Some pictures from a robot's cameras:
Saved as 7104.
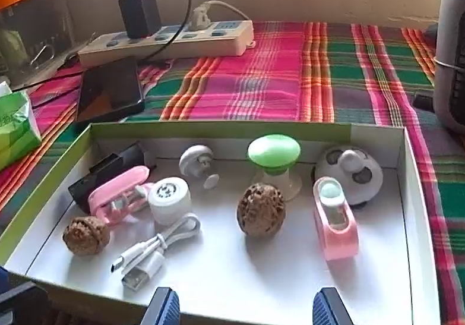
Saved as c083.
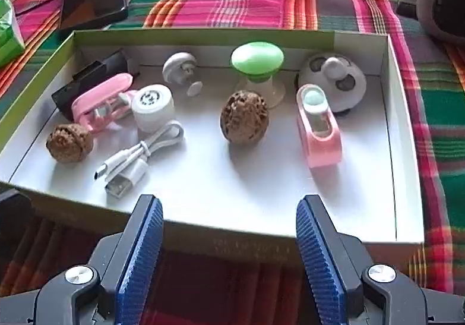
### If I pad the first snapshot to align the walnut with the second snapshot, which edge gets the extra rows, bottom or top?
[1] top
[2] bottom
[2] bottom

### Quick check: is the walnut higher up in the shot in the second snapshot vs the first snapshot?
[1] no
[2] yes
[2] yes

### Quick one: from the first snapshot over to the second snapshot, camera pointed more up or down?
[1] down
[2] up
[1] down

